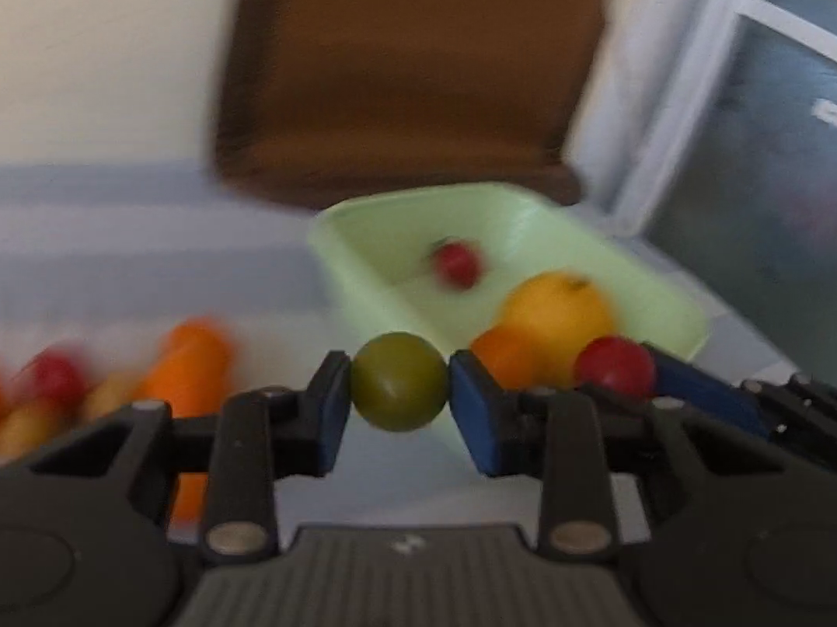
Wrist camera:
Leaving out the nearer of the round green fruit at (399, 381) and the yellow-orange citrus at (558, 311) to the camera, is the yellow-orange citrus at (558, 311) the one left? -> Yes
If something struck the yellow-orange citrus at (558, 311) on its right as seen in the photo, would the yellow-orange citrus at (558, 311) move toward the edge or the middle of the frame? -> The middle
Picture a shutter sliding up over the image from the bottom. Which gets covered first: the round green fruit at (399, 381) or the little red fruit at (457, 264)? -> The round green fruit
In which direction, left or right, would the yellow-orange citrus at (558, 311) travel across the frame if it were taken away from the middle? -> Right
